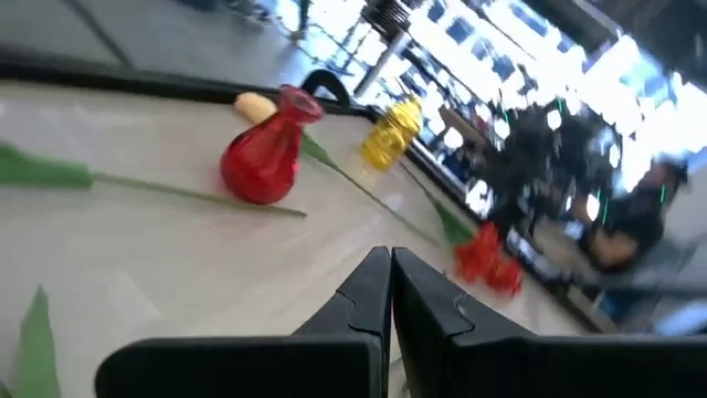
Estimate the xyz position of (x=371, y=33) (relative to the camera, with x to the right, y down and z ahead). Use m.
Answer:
(0.186, -2.133, 4.500)

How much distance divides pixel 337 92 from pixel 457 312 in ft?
2.18

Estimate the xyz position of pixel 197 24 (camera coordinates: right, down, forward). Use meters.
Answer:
(-1.252, -1.394, 2.781)

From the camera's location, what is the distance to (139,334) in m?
0.19

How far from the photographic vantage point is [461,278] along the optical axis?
1.645 feet

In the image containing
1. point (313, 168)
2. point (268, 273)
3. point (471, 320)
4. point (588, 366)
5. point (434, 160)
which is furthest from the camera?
point (434, 160)

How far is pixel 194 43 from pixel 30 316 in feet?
9.12

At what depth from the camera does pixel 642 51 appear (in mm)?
1870

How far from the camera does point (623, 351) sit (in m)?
0.04

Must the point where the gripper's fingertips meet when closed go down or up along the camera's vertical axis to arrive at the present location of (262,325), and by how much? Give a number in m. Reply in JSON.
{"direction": "down", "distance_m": 0.065}

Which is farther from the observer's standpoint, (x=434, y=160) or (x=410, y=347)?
(x=434, y=160)

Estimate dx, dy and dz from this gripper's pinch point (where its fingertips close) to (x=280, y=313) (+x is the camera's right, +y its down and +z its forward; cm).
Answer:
(-6.7, 6.2, 15.3)

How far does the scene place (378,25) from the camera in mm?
4444

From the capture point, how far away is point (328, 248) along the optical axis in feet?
1.17

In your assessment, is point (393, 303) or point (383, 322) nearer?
point (383, 322)

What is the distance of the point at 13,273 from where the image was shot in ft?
0.58

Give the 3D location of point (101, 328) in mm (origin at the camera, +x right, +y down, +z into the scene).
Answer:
(-132, 65, 183)

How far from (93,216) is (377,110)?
2.234 feet

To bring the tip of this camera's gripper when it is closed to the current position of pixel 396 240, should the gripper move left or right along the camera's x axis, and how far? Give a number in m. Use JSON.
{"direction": "right", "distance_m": 0.040}

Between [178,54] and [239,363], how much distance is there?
2.63 m

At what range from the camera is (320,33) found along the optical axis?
184.62 inches

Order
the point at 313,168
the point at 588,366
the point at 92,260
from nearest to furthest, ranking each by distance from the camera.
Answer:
the point at 588,366 < the point at 92,260 < the point at 313,168

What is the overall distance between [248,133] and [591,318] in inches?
29.11

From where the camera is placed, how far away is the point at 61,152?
0.799 ft

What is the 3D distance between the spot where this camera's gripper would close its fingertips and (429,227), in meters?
0.47

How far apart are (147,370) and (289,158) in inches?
11.41
